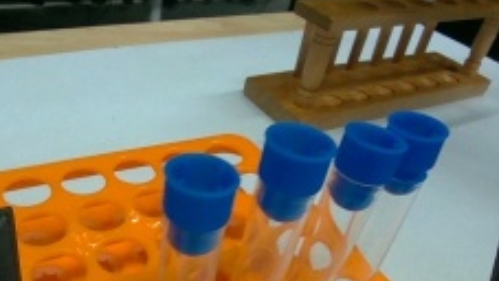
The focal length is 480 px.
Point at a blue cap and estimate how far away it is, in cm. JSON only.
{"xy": [203, 181], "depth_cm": 10.5}
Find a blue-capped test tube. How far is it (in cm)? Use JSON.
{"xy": [297, 154], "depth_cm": 10.2}
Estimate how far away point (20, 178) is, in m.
0.192
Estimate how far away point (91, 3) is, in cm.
215.9
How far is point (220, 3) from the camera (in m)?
2.475
